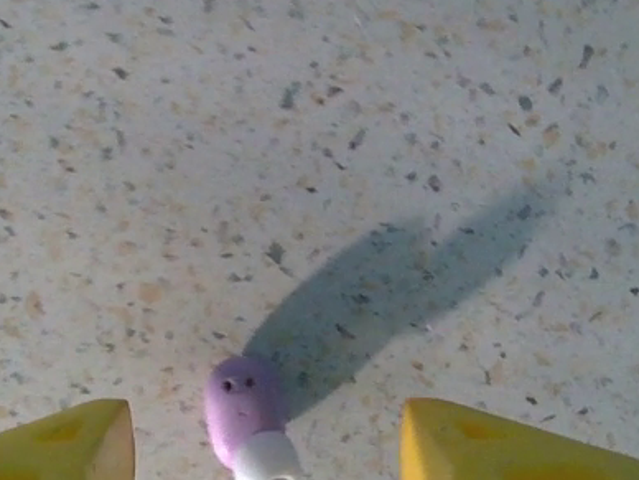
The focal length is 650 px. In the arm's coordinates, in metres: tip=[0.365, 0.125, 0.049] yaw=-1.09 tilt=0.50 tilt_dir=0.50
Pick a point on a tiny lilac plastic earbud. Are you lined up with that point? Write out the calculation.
Tiny lilac plastic earbud: at (244, 393)
Spot straight below the gripper: (266, 378)
Offset right in the image ≈ -0.005 m
Offset up in the image ≈ -0.002 m
Image right, in the arm's axes = (cos(yaw), sin(yaw)) = (cos(-1.09), sin(-1.09)) = (0.462, -0.887)
Image up, in the arm's axes = (-sin(yaw), cos(yaw)) = (0.887, 0.462)
Move = offset right · image right + offset up · image up = -0.005 · (0.462, -0.887) + (-0.002) · (0.887, 0.462) = (-0.004, 0.004) m
Target = tip + move = (0.365, 0.125) + (-0.004, 0.004) = (0.361, 0.129) m
Distance to move = √((-0.004)² + 0.004²) = 0.006 m
Lined up (within 0.02 m)? 0.006 < 0.02, so yes
